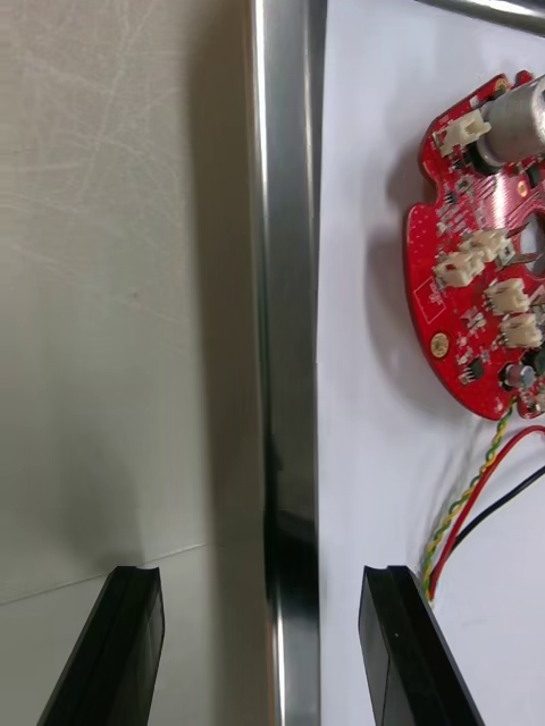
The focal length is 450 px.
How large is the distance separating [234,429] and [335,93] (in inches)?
3.33

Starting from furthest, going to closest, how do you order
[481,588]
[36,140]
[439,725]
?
[481,588] → [36,140] → [439,725]

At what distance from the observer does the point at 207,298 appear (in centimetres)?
10.6

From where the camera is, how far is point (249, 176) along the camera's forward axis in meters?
0.103

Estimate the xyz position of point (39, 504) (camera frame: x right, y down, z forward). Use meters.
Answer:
(-0.051, 0.032, 0.100)

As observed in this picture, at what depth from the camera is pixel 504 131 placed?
11.1 centimetres

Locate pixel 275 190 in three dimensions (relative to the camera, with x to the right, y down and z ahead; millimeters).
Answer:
(3, -38, 97)

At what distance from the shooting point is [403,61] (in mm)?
111

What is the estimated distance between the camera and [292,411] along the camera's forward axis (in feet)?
0.355

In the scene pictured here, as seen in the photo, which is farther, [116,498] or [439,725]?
[116,498]

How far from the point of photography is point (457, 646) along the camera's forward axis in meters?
0.154

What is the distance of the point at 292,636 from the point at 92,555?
5.8 centimetres

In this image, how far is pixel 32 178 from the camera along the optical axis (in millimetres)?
89

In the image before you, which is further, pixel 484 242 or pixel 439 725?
pixel 484 242

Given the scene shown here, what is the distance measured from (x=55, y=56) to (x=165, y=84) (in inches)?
0.85

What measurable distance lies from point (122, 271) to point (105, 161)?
0.023 metres

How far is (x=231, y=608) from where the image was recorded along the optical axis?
0.407 feet

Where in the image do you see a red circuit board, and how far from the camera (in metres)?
(483, 296), 0.121 metres
